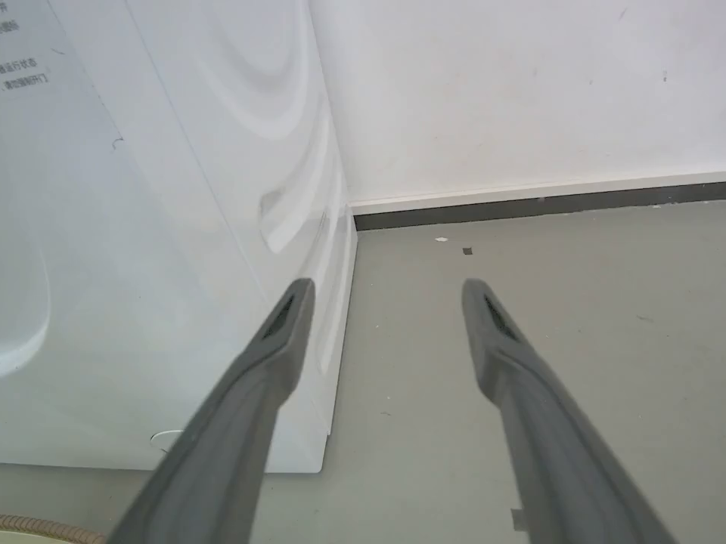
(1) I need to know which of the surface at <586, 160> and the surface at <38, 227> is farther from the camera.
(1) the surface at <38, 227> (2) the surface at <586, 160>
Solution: 2
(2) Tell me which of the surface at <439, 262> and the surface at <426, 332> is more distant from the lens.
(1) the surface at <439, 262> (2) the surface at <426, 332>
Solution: 1
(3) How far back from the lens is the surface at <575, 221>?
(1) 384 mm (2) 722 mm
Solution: 2
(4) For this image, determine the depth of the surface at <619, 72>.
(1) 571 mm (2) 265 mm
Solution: 1
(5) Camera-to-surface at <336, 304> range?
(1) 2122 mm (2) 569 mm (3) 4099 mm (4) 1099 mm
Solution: 2
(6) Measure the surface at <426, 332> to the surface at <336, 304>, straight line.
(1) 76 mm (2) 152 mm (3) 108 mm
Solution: 2
